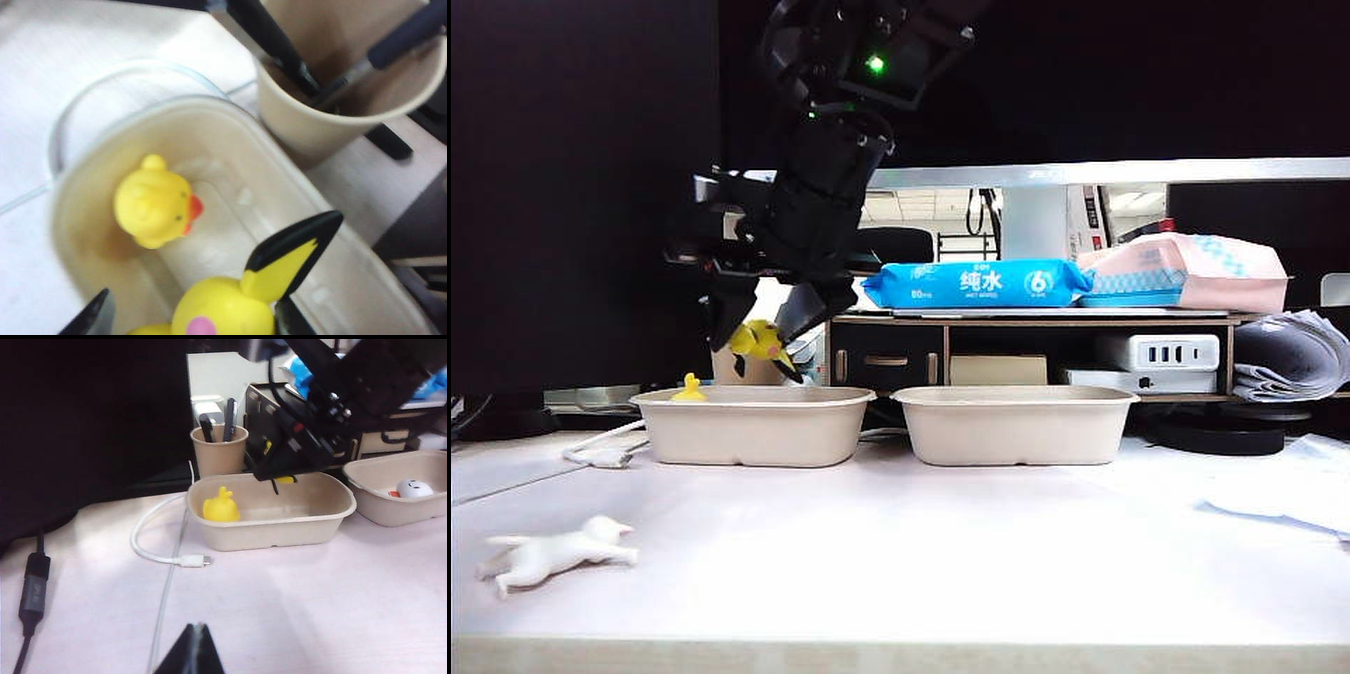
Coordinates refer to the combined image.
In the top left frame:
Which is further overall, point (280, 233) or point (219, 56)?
point (219, 56)

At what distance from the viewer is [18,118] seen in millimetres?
219

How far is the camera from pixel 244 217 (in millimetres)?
191

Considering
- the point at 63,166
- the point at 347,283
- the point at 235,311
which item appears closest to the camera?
the point at 235,311

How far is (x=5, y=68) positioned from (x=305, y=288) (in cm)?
24.6

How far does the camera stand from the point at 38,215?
0.199 meters

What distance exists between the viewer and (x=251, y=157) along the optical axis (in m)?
0.158

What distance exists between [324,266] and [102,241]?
0.365 feet

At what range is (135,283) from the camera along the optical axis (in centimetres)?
17.0

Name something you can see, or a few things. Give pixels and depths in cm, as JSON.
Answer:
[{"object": "yellow duck", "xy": [155, 202], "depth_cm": 14.5}, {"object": "round yellow bird", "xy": [227, 311], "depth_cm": 7.8}]

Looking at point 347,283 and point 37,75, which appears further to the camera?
point 37,75

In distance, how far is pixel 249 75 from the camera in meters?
0.223

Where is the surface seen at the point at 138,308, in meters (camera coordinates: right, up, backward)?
(-0.042, -0.069, -0.161)

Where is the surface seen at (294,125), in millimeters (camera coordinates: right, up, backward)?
(29, 17, -131)

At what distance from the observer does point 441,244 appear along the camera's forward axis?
0.181 metres

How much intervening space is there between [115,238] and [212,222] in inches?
2.14

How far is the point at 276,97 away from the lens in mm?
117

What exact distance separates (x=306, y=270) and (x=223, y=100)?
98mm
